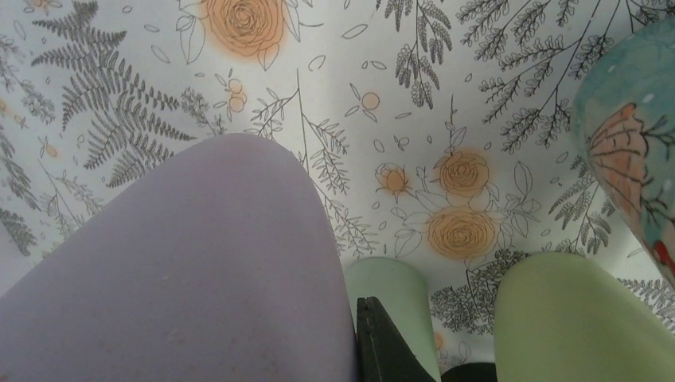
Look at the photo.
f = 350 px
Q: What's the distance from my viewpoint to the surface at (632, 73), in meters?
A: Depth: 0.119 m.
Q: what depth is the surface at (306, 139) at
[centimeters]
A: Close to 20.0 cm.
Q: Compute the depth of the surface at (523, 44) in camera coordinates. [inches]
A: About 6.0 in.
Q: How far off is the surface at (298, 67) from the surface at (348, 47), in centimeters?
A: It comes to 2.8 cm.
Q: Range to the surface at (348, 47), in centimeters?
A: The camera is 16.9 cm from the surface at (348, 47).
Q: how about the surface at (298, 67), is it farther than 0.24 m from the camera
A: No
